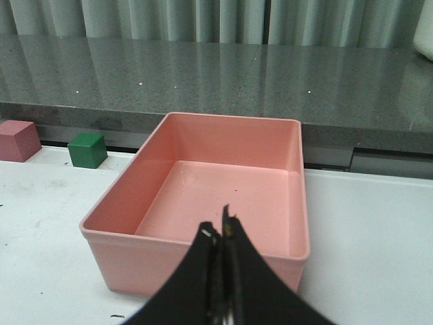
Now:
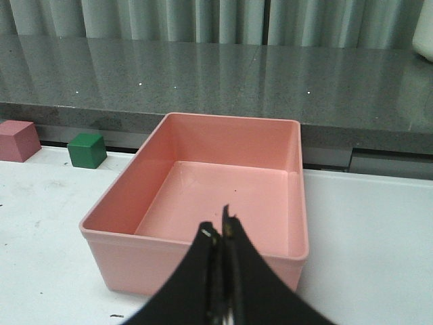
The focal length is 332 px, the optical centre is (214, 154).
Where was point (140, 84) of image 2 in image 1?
[140, 83]
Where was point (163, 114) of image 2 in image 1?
[163, 114]
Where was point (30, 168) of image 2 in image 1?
[31, 168]
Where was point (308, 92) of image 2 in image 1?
[309, 91]
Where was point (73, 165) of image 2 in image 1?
[73, 165]
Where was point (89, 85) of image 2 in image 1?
[89, 85]
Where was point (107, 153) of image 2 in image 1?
[107, 153]
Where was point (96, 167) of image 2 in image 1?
[96, 167]
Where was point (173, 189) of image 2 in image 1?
[174, 189]
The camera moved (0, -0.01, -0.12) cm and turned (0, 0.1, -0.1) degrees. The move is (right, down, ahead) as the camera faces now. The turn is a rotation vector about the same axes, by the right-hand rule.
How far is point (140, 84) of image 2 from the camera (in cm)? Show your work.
Same point in image 1: (140, 83)
Lens distortion: small
Corrected for the turn = (140, 83) rotated by (0, -0.1, 0.1) degrees = (140, 83)
Shift in y = 83 − 84 = -1 px, too small to triangulate
Depth ≈ 77.9 cm
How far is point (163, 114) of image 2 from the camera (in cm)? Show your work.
Same point in image 1: (163, 114)
Lens distortion: small
Corrected for the turn = (163, 114) rotated by (0, -0.1, 0.1) degrees = (162, 114)
Shift in x = 162 − 163 = -1 px, too small to triangulate
Depth ≈ 63.1 cm
